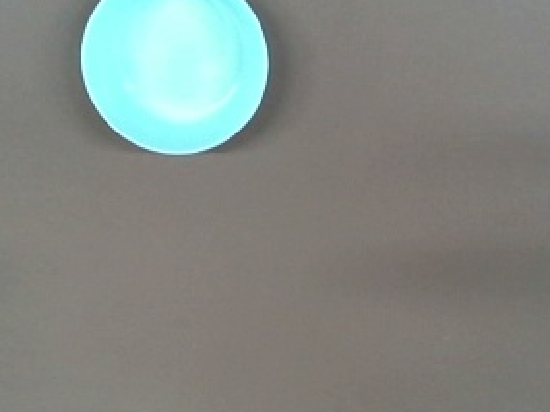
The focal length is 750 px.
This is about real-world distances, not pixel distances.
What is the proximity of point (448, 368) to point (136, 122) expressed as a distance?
313 mm

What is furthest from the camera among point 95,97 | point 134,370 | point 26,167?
point 134,370

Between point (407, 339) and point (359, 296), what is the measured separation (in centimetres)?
5.5

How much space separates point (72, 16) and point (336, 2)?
0.181 meters

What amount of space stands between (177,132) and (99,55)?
0.240 ft

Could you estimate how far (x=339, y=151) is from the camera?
0.548 m

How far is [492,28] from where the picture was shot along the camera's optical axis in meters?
0.524

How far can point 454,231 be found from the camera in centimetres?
56.8

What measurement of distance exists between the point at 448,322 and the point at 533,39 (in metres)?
0.224

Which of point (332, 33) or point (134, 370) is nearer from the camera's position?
point (332, 33)

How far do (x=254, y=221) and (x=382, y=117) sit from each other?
0.122m

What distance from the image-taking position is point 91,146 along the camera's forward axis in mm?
542

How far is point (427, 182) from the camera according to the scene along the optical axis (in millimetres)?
556

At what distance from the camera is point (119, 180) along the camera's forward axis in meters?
0.551

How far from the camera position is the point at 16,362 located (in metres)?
0.592

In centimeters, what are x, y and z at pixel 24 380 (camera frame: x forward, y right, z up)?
(59.7, -20.0, -13.9)

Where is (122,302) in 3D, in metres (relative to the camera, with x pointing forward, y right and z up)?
(0.579, -0.117, -0.075)

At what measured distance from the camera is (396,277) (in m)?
0.578

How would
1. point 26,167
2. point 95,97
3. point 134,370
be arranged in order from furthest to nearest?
point 134,370
point 26,167
point 95,97

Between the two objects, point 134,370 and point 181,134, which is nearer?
point 181,134

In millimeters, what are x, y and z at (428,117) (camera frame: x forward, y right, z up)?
(541, 111, 64)

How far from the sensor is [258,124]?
0.541 m
